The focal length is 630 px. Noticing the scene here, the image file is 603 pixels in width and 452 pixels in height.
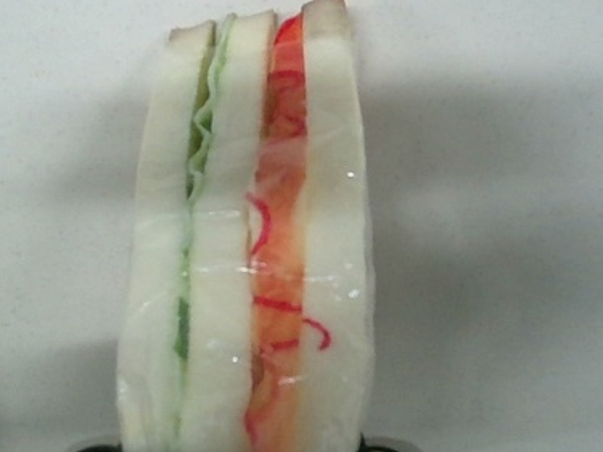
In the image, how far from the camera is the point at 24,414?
0.649ft

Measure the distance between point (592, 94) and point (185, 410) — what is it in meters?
0.142

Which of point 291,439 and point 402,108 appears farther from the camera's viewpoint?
point 402,108

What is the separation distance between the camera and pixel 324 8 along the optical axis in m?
0.160

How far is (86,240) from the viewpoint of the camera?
0.597 feet

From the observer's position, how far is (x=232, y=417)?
0.350ft

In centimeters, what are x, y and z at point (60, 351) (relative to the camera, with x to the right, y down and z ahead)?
(-7.4, 3.8, 19.2)

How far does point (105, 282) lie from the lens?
18.6 centimetres

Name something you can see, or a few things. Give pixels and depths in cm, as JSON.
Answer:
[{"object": "sandwich", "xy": [253, 298], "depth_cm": 11.5}, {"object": "tray", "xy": [589, 55], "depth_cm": 17.4}]

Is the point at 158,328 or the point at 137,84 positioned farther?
the point at 137,84

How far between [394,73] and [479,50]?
0.96 inches

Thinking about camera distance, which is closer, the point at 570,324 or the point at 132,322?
the point at 132,322

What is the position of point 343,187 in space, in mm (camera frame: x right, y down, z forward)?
(9, -8, 127)

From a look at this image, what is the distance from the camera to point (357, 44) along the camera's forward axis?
0.169 m

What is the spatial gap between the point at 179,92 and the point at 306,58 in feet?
0.103

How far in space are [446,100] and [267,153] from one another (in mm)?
68

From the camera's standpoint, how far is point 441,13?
6.61 inches

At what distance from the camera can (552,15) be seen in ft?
0.557
